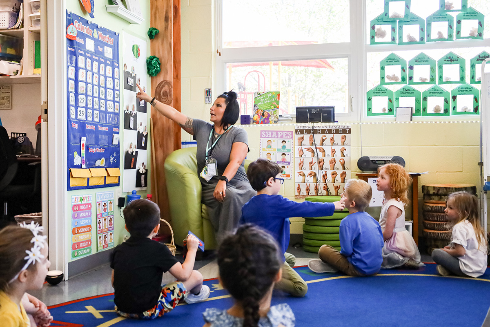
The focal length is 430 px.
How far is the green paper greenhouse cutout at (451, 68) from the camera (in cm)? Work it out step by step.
Opposite edges: (451, 51), (451, 83)
Physical size ≈ 29.9 cm
Apparent size = 83 - 51 = 32 px
Depth = focal length * physical size / apparent size = 430 * 29.9 / 32 = 401.8 cm
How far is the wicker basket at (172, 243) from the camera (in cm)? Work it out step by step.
Opposite edges: (165, 220), (172, 255)
Physical size ≈ 27.6 cm
Apparent size = sqrt((172 - 165)^2 + (255 - 220)^2) = 36 px
Depth = focal length * physical size / apparent size = 430 * 27.6 / 36 = 329.7 cm
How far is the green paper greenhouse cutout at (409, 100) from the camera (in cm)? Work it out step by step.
Opposite edges: (412, 87), (412, 115)
Physical size ≈ 26.5 cm
Apparent size = 115 - 87 = 28 px
Depth = focal length * physical size / apparent size = 430 * 26.5 / 28 = 407.0 cm
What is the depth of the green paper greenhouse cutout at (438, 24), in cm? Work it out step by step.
Opposite edges: (439, 10), (439, 41)
Physical size ≈ 28.8 cm
Apparent size = 41 - 10 = 31 px
Depth = focal length * physical size / apparent size = 430 * 28.8 / 31 = 399.5 cm
